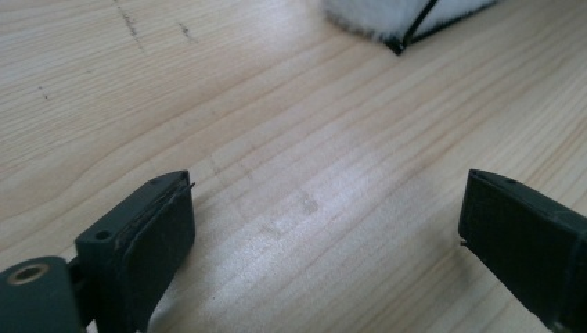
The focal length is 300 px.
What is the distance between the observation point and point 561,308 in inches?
2.42

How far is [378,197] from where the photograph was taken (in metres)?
0.111

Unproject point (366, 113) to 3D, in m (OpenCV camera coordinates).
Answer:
(0.031, -0.023, 0.127)

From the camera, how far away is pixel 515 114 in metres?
0.130

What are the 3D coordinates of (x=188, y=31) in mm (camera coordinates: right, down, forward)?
(-50, -65, 144)

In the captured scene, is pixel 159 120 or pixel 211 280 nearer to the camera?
pixel 211 280

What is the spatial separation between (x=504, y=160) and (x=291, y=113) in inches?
3.48

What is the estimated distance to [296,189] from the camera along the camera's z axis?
0.111 metres

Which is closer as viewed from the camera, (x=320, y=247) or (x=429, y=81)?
(x=320, y=247)

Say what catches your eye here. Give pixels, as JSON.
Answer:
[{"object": "white plush", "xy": [386, 14]}, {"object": "wire rack", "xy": [414, 27]}]

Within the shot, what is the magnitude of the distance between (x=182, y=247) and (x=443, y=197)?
9.2 cm

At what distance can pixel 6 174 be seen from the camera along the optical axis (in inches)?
4.30

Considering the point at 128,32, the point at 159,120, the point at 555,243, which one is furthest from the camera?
the point at 128,32

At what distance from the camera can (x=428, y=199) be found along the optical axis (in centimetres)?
11.2

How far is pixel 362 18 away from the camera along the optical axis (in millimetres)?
142

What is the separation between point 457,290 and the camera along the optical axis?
0.321 feet

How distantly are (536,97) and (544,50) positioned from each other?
3.3 cm

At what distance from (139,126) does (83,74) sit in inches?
1.57
